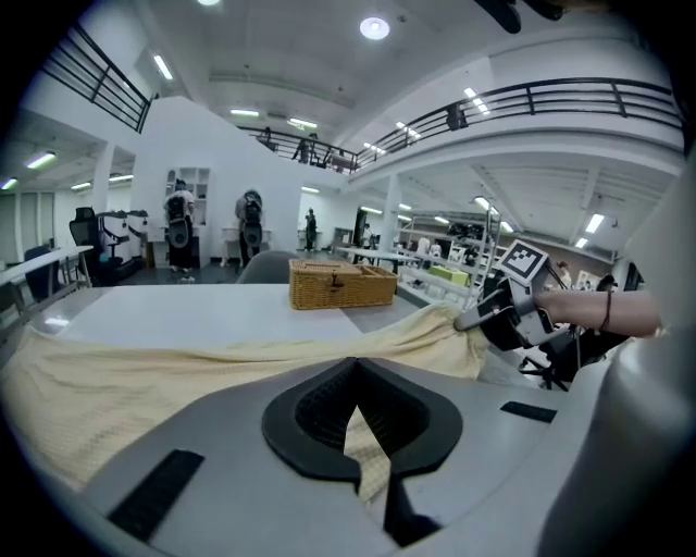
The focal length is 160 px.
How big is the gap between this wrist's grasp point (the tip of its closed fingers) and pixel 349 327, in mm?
250

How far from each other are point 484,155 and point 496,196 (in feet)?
5.77

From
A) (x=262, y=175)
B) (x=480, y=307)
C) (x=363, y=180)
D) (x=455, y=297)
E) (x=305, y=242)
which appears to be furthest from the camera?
(x=305, y=242)

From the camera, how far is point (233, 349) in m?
0.22

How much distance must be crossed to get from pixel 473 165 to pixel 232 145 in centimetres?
451.9

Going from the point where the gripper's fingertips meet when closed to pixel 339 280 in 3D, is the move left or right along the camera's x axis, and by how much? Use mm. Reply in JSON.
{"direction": "left", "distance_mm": 41}

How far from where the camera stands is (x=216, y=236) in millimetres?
2723

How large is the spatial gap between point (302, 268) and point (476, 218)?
9.215 ft

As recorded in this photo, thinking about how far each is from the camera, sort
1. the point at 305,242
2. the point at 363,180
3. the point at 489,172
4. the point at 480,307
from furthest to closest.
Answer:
the point at 305,242, the point at 363,180, the point at 489,172, the point at 480,307

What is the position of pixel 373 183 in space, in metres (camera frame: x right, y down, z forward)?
(0.546, -2.574, 4.142)

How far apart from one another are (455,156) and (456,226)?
1131mm

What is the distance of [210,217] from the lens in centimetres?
254.1

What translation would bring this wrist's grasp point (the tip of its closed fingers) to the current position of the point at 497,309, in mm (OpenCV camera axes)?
(213, -3, 94)

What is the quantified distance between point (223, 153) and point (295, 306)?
3973mm

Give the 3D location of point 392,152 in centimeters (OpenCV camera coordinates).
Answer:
(103.9, -337.1, 378.3)

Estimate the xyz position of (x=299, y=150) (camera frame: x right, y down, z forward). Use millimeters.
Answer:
(-1730, -4062, 4382)

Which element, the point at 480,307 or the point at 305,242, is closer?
the point at 480,307

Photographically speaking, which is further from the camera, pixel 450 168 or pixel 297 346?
pixel 450 168

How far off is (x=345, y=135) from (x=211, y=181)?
5925 mm

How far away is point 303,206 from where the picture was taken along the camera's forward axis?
554.7 centimetres

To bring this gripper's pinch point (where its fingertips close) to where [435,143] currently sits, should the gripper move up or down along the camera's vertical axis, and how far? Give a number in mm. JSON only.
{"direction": "up", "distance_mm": 2296}

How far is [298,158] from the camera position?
450.5cm

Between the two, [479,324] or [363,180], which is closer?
[479,324]

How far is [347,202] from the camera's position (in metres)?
6.23

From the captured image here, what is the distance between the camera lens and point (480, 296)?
2.14 meters

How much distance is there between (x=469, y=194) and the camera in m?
3.57

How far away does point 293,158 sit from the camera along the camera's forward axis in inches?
173.50
